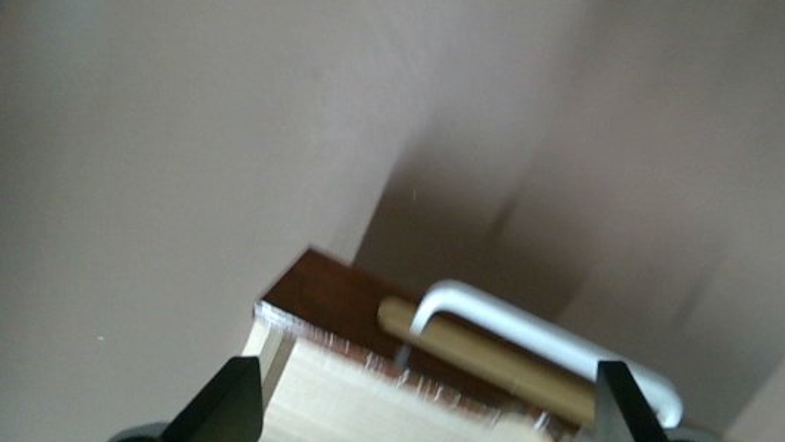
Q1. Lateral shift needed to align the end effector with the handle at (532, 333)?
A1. Around 4.9 cm to the right.

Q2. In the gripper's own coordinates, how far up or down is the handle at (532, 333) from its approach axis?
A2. The gripper should go 6.2 cm down.

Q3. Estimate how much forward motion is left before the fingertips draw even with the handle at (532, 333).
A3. Roughly 17.5 cm.

